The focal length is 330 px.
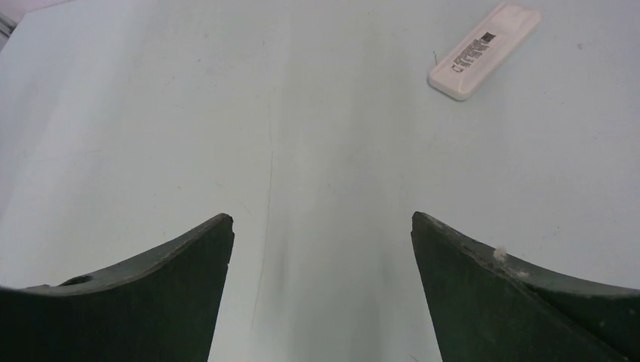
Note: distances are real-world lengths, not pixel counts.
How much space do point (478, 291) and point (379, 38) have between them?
0.372 metres

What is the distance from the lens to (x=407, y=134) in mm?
333

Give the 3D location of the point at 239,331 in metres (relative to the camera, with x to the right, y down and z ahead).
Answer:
(-0.076, 0.137, 0.297)

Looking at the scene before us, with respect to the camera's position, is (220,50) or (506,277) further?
(220,50)

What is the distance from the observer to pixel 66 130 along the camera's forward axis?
483mm

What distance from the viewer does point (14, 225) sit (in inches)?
16.99

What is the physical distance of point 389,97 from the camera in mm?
357

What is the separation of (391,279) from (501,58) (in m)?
0.256

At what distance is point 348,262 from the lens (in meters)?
0.296

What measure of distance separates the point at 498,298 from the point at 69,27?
0.810 m

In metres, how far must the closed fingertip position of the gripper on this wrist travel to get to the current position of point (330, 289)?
0.162

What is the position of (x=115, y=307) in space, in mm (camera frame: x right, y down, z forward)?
(-42, 25, 65)

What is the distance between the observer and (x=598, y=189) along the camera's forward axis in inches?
10.43

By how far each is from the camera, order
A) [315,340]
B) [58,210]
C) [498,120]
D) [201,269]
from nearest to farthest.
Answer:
[201,269] < [315,340] < [498,120] < [58,210]

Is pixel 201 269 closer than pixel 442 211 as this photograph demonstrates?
Yes

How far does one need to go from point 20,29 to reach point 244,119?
0.628m

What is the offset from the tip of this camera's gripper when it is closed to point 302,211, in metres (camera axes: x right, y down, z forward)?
(-0.020, 0.012, 0.180)

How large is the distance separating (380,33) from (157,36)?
0.364 metres

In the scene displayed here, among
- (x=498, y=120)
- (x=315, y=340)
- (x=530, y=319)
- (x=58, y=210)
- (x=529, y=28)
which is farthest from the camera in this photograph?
(x=58, y=210)

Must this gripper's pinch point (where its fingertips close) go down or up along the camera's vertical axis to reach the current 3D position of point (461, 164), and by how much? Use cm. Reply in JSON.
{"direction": "up", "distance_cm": 3.4}

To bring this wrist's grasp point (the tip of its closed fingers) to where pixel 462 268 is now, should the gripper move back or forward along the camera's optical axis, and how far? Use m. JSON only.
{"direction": "back", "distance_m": 0.054}

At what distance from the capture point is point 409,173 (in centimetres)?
31.5

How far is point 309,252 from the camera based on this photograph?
1.017 ft

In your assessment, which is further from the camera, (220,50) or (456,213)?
(220,50)

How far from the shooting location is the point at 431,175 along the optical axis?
1.013ft

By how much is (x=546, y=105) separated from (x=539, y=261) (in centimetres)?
15.1

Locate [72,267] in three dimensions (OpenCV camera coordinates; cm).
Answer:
(-29.4, 10.0, 37.8)
